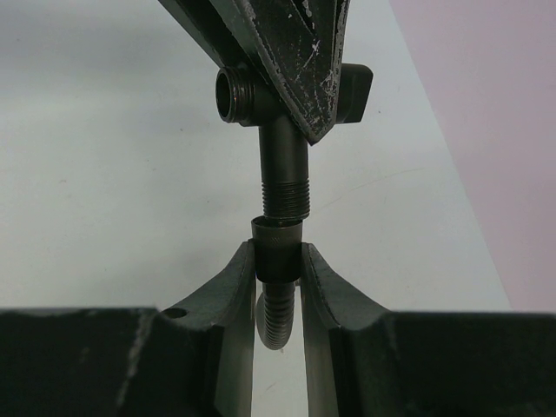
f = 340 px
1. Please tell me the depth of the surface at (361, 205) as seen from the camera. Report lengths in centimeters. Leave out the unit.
47.0
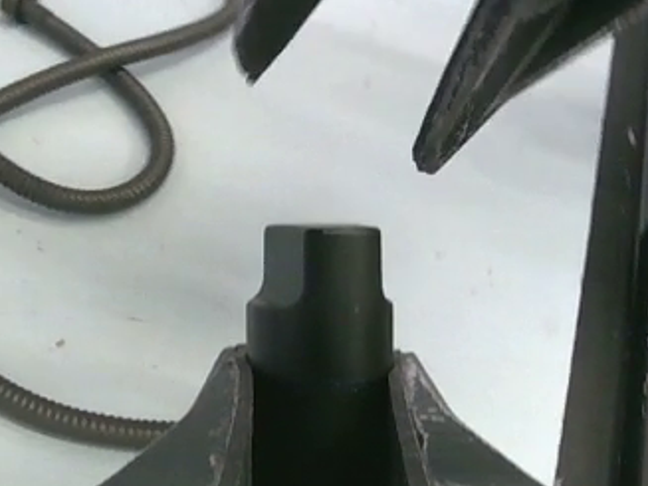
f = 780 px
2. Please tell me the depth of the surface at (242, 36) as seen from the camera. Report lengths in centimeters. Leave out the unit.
20.0
